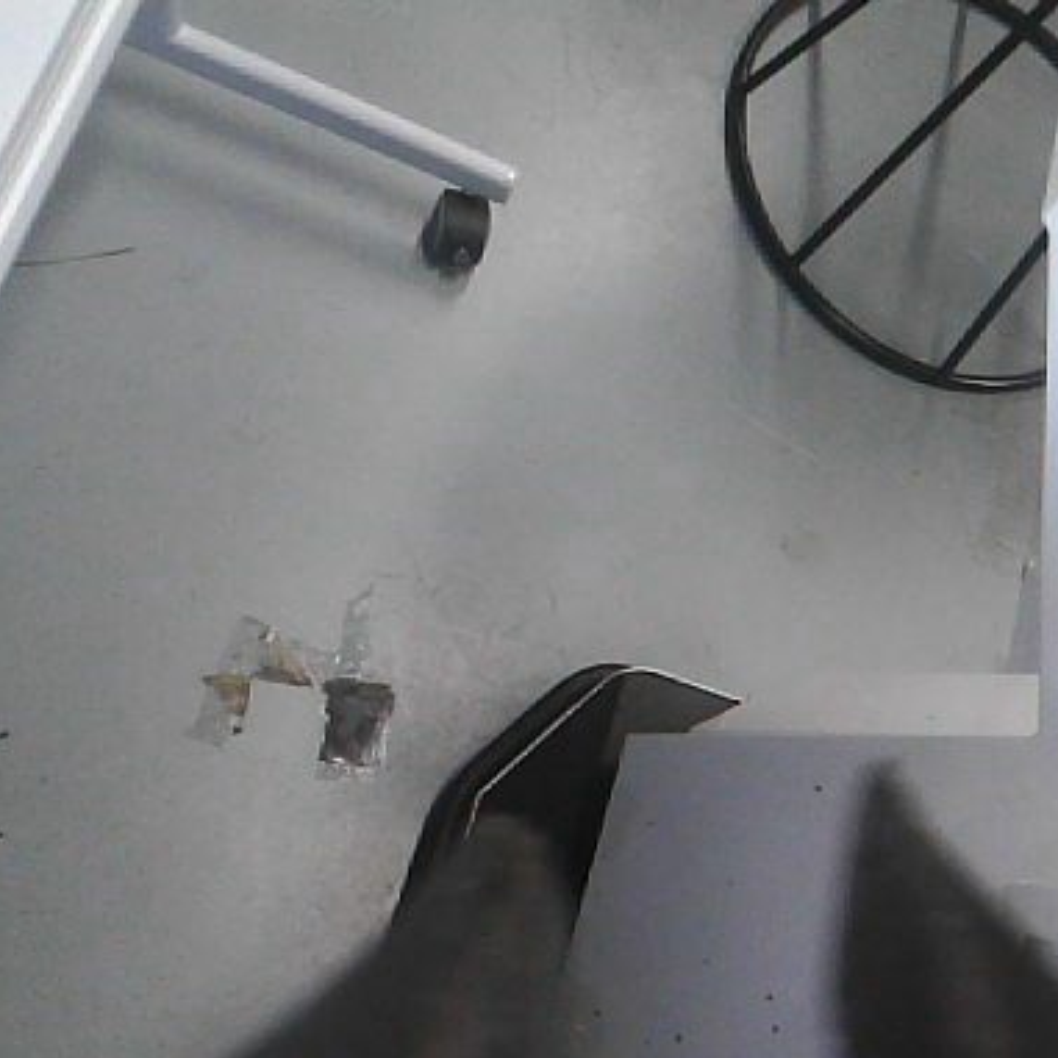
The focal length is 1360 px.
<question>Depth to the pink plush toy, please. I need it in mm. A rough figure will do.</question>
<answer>The camera can't see the pink plush toy from here.</answer>
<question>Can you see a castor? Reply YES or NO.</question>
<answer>YES</answer>
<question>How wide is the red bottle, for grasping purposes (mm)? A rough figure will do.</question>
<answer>I can't spot any red bottle.</answer>
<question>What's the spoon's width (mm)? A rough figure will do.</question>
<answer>I don't see a spoon.</answer>
